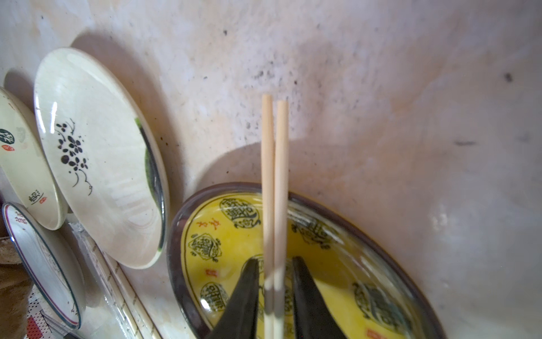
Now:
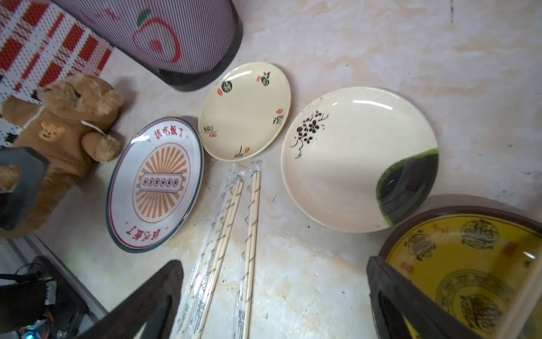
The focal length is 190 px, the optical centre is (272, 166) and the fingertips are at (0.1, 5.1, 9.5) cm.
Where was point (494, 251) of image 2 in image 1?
[262, 224]
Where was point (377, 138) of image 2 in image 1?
[116, 121]
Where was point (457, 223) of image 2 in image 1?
[215, 209]
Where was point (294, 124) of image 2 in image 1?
[51, 158]
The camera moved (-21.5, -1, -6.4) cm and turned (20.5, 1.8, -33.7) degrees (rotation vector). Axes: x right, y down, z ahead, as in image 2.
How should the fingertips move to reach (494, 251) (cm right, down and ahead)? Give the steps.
In image 1: (262, 224)
Lens distortion: small
Corrected for the turn = (262, 224) rotated by (-20.5, -1.8, 33.7) degrees = (195, 286)
Parallax in x = 195 − 494 = -299 px
Pixels from centre = 195 − 272 = -77 px
Depth = (focal length × move right − pixels from centre × move ahead) ÷ parallax = (190 × (-21.5) − (-77) × (-6.4)) ÷ (-299) = (-4085 − 492.8) ÷ (-299) = -4577.8 ÷ (-299) = 15.3 cm
Right of the camera ≈ 17.9 cm
Down from the camera ≈ 6.4 cm
Offset = (right, down, depth) − fingertips = (17.9, 6.4, 15.3) − (0.1, 5.1, 9.5) = (17.8, 1.3, 5.8) cm
If I closed now, would that point be between the fingertips? no
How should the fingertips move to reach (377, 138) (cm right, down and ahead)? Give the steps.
In image 1: (116, 121)
Lens distortion: small
Corrected for the turn = (116, 121) rotated by (-20.5, -1.8, 33.7) degrees = (151, 111)
Parallax in x = 151 − 377 = -226 px
Pixels from centre = 151 − 272 = -121 px
Depth = (focal length × move right − pixels from centre × move ahead) ÷ parallax = (190 × (-21.5) − (-121) × (-6.4)) ÷ (-226) = (-4085 − 774.4) ÷ (-226) = -4859.4 ÷ (-226) = 21.5 cm
Right of the camera ≈ 11.9 cm
Down from the camera ≈ -3.0 cm
Offset = (right, down, depth) − fingertips = (11.9, -3.0, 21.5) − (0.1, 5.1, 9.5) = (11.8, -8.1, 12.0) cm
If I closed now, would that point be between the fingertips? no
